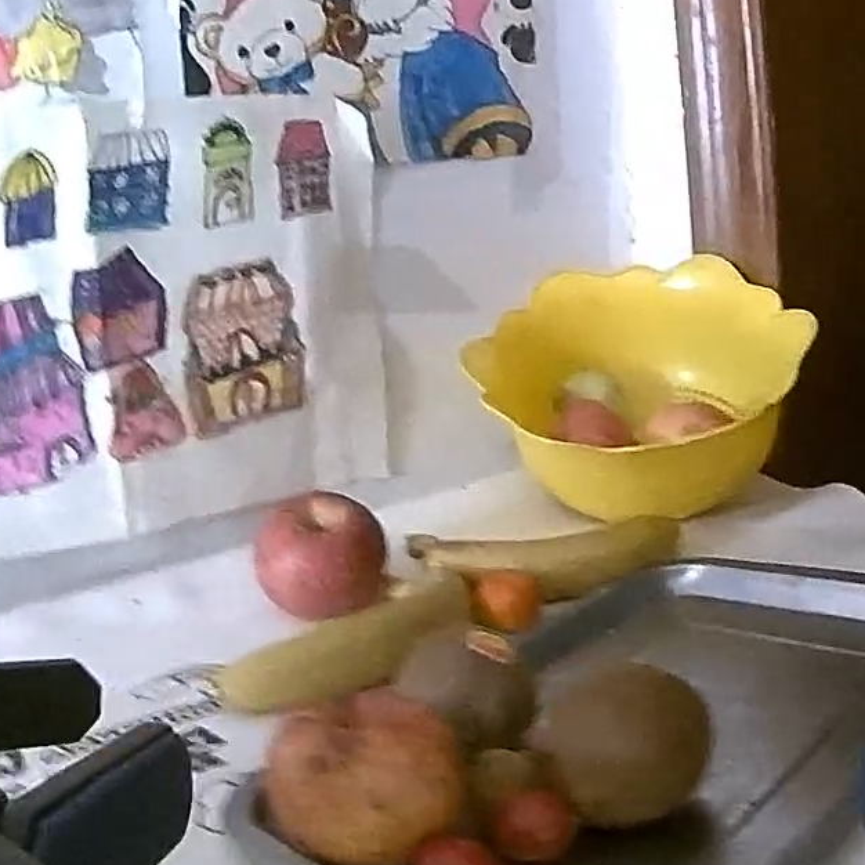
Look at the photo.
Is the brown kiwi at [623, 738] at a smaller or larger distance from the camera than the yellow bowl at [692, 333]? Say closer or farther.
closer

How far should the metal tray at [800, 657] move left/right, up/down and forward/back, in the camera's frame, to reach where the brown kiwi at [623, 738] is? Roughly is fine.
0.09 meters to the left, then 0.01 meters down, then 0.12 meters back

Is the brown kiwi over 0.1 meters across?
no

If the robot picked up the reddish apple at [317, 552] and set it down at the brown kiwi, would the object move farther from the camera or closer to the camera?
closer

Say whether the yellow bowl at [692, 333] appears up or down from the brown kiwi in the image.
up

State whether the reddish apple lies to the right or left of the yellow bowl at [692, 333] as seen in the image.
left

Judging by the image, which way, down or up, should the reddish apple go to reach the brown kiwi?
down

